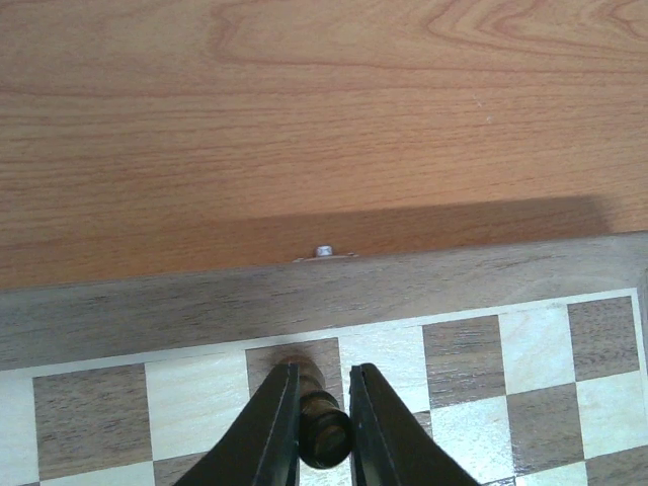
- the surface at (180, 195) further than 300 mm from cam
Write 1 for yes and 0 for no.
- 0
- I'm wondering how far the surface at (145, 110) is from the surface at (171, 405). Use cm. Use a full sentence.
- distance from the surface at (171, 405) to the surface at (145, 110) is roughly 10.5 cm
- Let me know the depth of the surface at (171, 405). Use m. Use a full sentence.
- Relative to the camera, the surface at (171, 405) sits at a depth of 0.121 m.
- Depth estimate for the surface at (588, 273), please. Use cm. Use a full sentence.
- The camera is separated from the surface at (588, 273) by 15.5 cm.
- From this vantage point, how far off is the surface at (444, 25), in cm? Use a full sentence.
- In camera coordinates, the surface at (444, 25) has a depth of 17.5 cm.
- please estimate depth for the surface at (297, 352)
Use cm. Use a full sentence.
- The camera is separated from the surface at (297, 352) by 13.0 cm.
